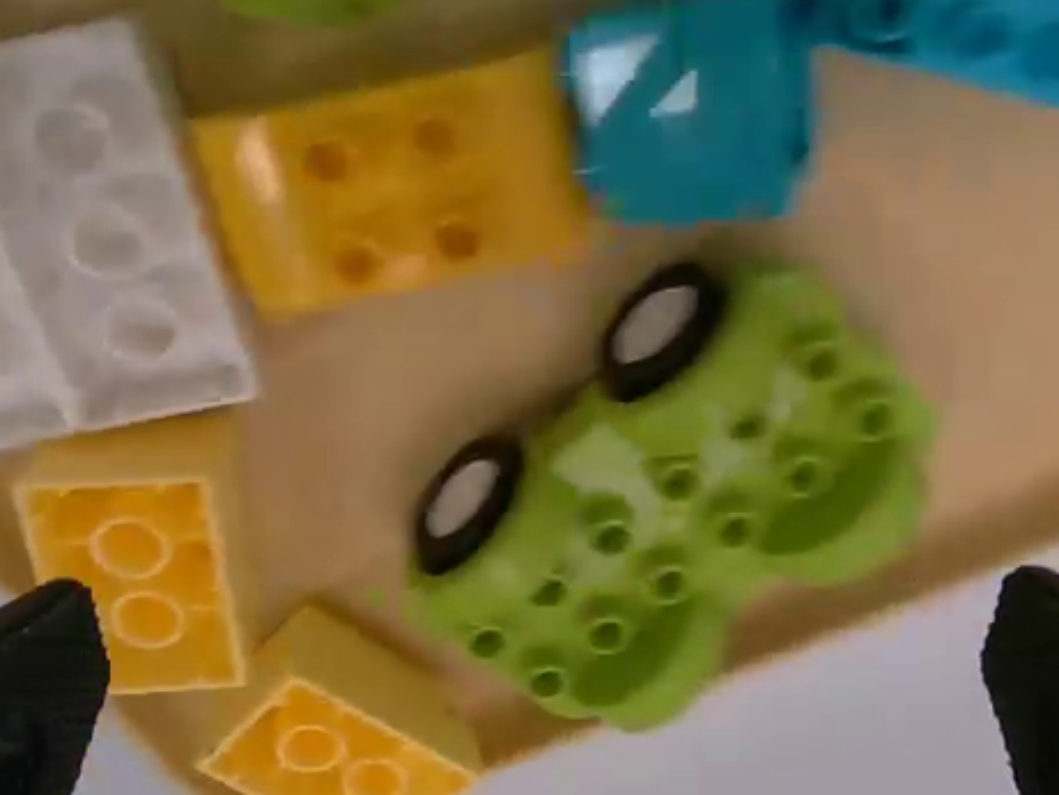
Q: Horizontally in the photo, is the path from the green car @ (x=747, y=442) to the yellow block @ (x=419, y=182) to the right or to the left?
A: left
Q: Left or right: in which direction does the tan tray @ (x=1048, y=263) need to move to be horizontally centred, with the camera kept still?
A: left
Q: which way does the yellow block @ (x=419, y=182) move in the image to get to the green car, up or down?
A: down
